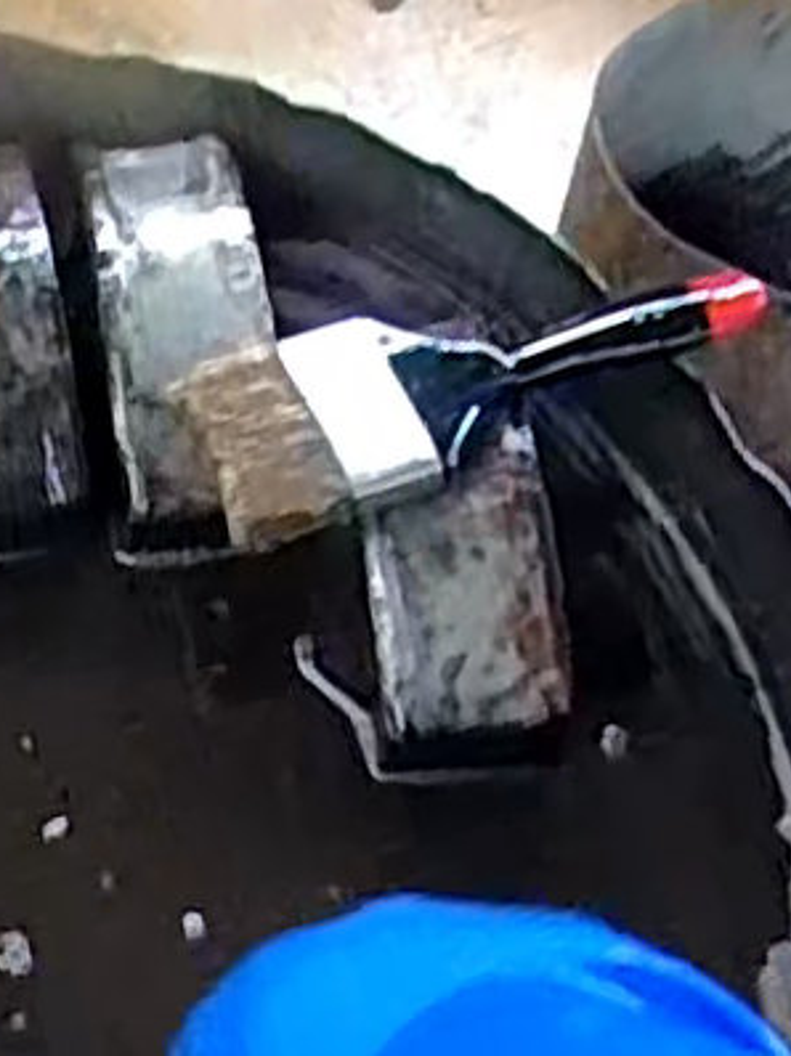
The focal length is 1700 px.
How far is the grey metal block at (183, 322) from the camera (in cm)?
60.4
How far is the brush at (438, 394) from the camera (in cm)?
56.4
